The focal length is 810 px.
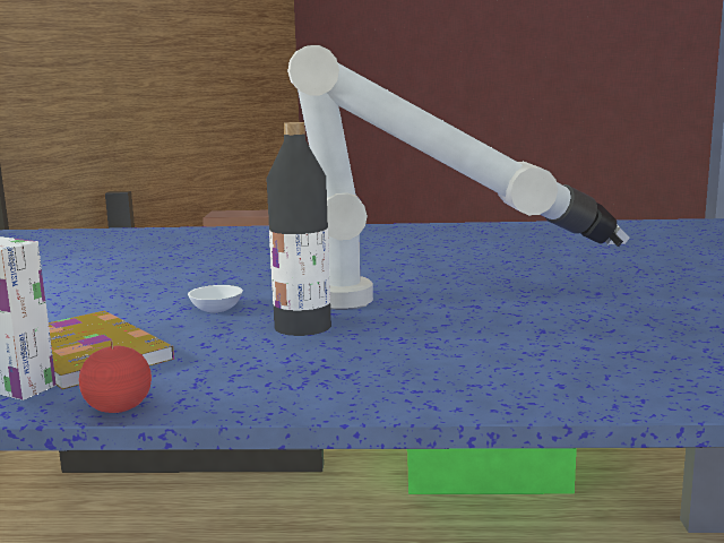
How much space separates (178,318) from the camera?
1316 millimetres

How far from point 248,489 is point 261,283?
53.01 inches

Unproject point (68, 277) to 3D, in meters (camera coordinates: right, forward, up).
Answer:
(-0.572, 1.587, -0.012)

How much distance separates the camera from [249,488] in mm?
2662

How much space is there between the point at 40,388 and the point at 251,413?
11.28 inches

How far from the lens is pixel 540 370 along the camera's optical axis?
1061mm

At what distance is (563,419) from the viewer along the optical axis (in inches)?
36.13

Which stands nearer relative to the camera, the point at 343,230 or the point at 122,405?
the point at 122,405

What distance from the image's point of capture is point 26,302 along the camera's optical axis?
0.994 metres

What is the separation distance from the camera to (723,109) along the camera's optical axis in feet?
6.751

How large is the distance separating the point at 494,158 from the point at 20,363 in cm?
74.6

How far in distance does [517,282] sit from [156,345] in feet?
2.202

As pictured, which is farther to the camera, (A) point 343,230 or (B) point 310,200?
(A) point 343,230

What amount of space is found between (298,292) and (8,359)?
0.402 metres

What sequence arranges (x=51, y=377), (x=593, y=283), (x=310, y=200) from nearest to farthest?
(x=51, y=377) < (x=310, y=200) < (x=593, y=283)

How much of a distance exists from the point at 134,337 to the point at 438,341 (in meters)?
0.437

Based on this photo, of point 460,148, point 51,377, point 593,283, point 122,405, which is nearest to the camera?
point 122,405

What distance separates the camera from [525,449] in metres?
2.542

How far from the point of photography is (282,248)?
46.86 inches

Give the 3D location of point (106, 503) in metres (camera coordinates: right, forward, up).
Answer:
(-0.811, 2.587, -0.739)

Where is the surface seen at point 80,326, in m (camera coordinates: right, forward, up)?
(-0.422, 1.223, -0.082)

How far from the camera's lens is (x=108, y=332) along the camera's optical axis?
119.3 centimetres

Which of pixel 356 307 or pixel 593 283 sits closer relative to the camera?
pixel 356 307
